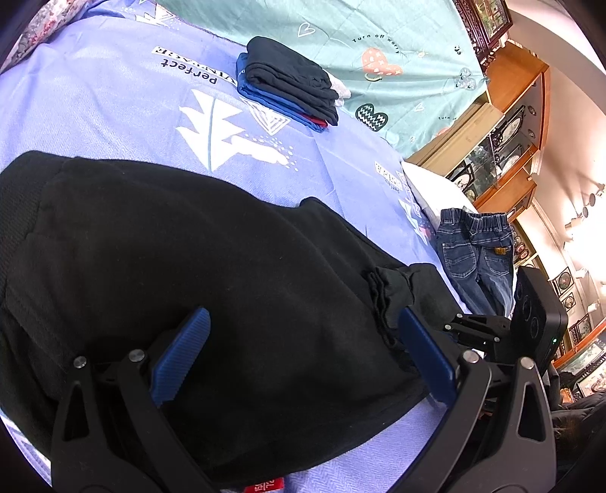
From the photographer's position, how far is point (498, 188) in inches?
58.59

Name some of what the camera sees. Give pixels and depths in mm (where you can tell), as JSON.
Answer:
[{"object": "white pillow", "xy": [428, 186], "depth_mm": 749}, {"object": "teal blanket", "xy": [379, 46]}, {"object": "purple bedsheet", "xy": [114, 95]}]

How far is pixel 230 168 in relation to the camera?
9.18 inches

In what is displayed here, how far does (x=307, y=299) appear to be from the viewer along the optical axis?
15.7 centimetres

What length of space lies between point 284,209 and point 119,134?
0.183 m

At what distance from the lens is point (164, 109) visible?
0.207 meters

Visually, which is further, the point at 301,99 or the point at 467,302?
the point at 467,302

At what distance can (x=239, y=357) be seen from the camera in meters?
0.109

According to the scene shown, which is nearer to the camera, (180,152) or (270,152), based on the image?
(180,152)

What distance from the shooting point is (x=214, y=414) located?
8.7 cm

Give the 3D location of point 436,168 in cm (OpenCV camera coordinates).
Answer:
(69.3, -38.0, 102.4)

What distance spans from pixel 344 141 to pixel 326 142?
9.0 cm

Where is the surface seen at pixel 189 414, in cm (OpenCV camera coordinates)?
(-5.6, 8.5, 8.2)

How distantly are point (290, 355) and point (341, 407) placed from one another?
5.0 centimetres

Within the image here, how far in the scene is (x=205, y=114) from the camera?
0.253 metres

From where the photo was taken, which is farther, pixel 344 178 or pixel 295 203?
pixel 344 178

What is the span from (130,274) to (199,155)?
6.28 inches

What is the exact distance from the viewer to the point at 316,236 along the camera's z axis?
0.230 meters
